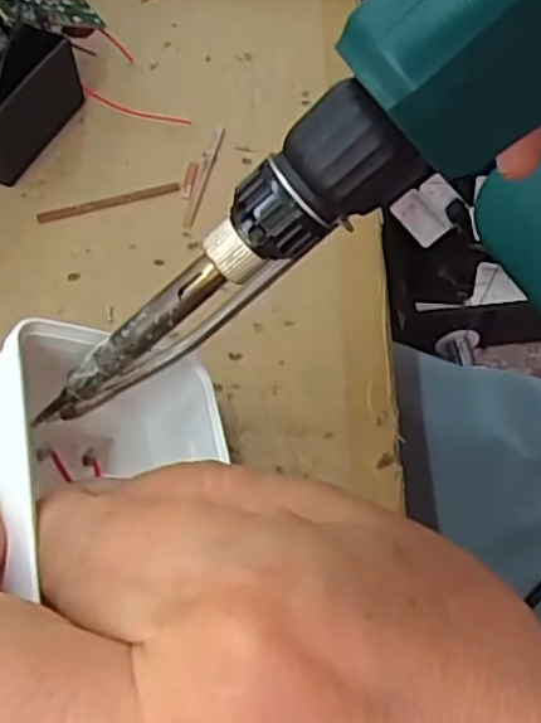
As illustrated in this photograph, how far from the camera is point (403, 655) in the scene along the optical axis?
117 millimetres

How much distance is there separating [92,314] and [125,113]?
0.279ft

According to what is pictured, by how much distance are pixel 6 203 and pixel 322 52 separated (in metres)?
0.139

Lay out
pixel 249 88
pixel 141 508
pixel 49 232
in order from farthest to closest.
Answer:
pixel 249 88 > pixel 49 232 > pixel 141 508

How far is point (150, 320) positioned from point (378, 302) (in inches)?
3.59

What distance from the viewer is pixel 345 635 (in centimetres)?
11.3

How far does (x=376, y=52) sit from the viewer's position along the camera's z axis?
0.404 feet

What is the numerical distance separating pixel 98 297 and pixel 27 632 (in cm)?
13.7

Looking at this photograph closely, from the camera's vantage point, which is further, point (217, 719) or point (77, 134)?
point (77, 134)

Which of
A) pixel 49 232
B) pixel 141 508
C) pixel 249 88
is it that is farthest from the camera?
pixel 249 88

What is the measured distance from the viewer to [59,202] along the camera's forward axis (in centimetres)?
25.6

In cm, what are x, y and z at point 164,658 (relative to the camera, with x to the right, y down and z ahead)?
(-1.4, 4.0, 11.0)

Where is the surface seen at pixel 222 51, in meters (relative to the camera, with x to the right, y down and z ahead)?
(-0.020, -0.125, 0.294)

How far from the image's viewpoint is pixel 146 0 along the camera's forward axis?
31.4 cm

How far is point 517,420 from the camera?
1.299 feet

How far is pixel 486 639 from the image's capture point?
0.425 ft

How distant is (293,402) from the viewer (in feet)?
0.716

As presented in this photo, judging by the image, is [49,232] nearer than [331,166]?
No

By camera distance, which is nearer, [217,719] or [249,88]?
[217,719]

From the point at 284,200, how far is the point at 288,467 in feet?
0.289

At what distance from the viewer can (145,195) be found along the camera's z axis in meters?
0.256

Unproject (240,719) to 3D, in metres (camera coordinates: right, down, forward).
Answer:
(-0.004, 0.047, 0.106)

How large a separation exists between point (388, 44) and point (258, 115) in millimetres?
160
